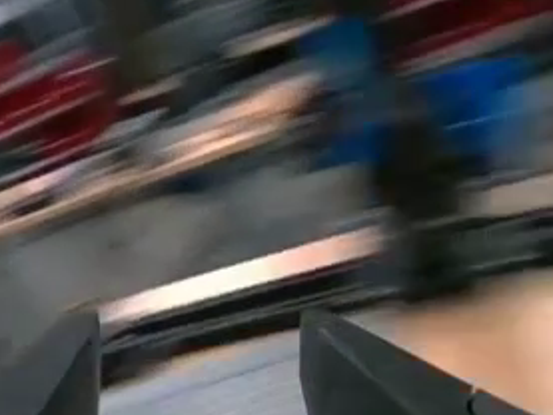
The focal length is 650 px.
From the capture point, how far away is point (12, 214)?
7.177ft

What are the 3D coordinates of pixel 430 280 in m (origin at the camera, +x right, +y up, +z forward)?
(0.125, -0.062, 0.576)

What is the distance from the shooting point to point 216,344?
2.128 ft

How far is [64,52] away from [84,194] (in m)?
1.91

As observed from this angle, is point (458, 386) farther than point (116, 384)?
No

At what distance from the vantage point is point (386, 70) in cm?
52.1

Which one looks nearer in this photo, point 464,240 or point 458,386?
point 458,386

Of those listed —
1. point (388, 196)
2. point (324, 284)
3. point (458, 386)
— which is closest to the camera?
point (458, 386)

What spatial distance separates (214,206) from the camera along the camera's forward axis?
2928 mm

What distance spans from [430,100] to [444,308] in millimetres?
168

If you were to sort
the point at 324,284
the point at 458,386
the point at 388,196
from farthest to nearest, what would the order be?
the point at 324,284, the point at 388,196, the point at 458,386

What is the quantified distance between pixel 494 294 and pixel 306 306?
6.21 inches

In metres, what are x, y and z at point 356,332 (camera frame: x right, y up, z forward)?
(0.011, -0.018, 0.097)

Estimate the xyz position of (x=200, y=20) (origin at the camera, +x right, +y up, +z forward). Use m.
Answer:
(-0.411, 0.991, 3.456)

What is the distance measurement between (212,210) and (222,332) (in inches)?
90.50

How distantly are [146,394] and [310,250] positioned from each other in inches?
9.72

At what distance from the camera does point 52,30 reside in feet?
11.80

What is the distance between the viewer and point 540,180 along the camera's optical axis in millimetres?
667

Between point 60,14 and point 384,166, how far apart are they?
3.47 m

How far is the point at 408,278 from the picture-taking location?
0.58m

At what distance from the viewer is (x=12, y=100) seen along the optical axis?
12.051 ft

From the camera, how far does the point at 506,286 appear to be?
1.838 ft
